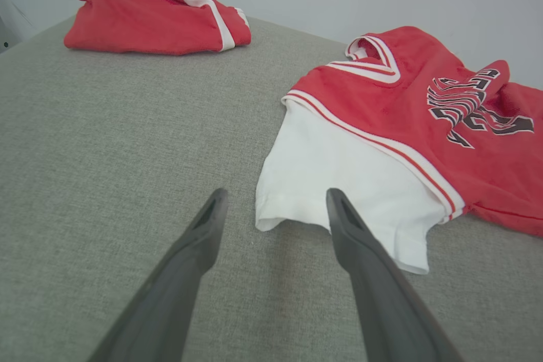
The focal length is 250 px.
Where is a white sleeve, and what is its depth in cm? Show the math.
Location: (356, 173)
Opposite edges: (264, 162), (444, 215)
Size in pixels = sqrt((444 - 264)^2 + (215 - 162)^2) = 188 px
True size ≈ 11.9 cm
Distance from the camera = focal length * true size / size in pixels = 250 * 11.9 / 188 = 15.8 cm
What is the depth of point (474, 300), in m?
0.143
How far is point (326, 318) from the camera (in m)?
0.126
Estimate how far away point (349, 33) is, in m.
0.514
